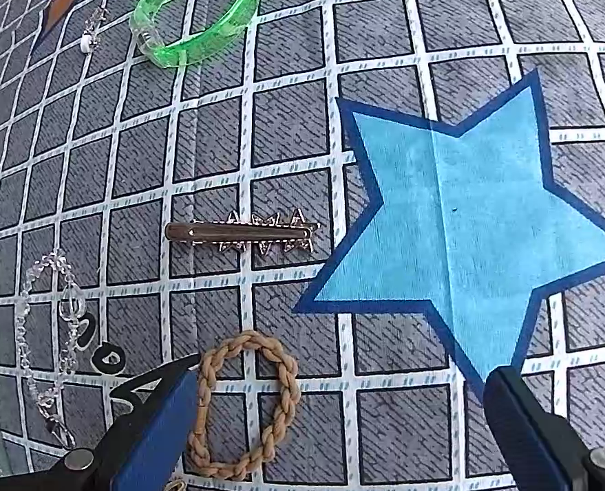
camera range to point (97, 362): 187 millimeters
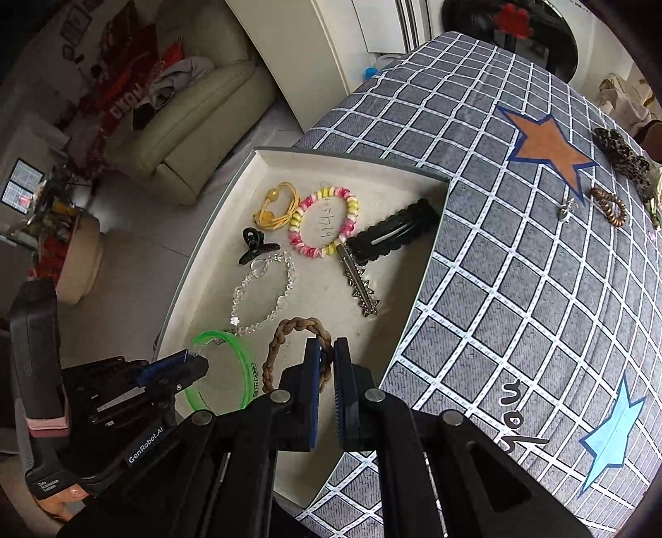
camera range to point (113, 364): 148 millimeters
